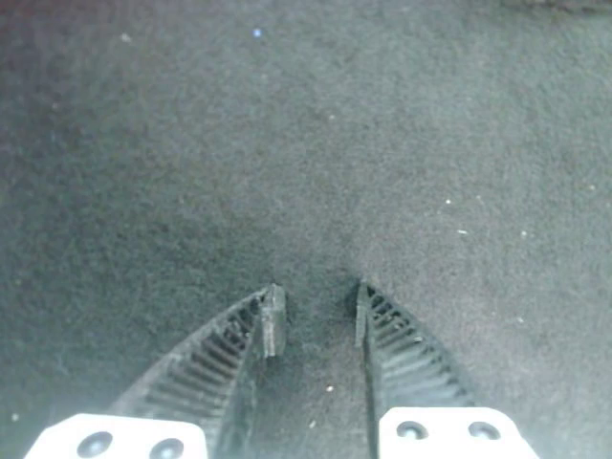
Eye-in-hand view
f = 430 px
Report the depth value at the point at (x=172, y=289).
=> 12.6 cm
The point at (x=400, y=408): more than 3 cm from the lens or not? True or false?
=> true
Distance of the point at (x=290, y=223) from the lens?
=> 13.2 cm
The point at (x=209, y=163) — depth?
=> 12.9 cm
How far is the point at (x=87, y=103) from me, looking through this camera?
=> 12.5 cm
distance camera the point at (x=456, y=34)
=> 14.1 cm
